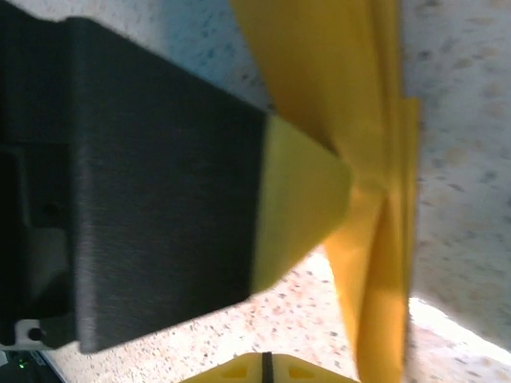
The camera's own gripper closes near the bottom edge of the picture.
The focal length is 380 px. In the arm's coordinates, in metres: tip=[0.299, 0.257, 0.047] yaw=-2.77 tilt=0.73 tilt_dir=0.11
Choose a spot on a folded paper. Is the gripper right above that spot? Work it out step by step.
Folded paper: at (377, 239)
Going straight down, the gripper lands at: (342, 316)
Error right in the image ≈ 0.010 m
Error up in the image ≈ 0.027 m
Image right, in the arm's axes = (cos(yaw), sin(yaw)) = (cos(-2.77), sin(-2.77)) = (-0.932, -0.363)
Image up, in the arm's axes = (-sin(yaw), cos(yaw)) = (0.363, -0.932)
Move = error right · image right + error up · image up = 0.010 · (-0.932, -0.363) + 0.027 · (0.363, -0.932) = (0.000, -0.029) m
New position = tip + move = (0.299, 0.257) + (0.000, -0.029) = (0.299, 0.228) m
Length of the move = √(0.000² + (-0.029)²) = 0.029 m
Lined up (within 0.02 m)? 0.029 ≥ 0.02, so no
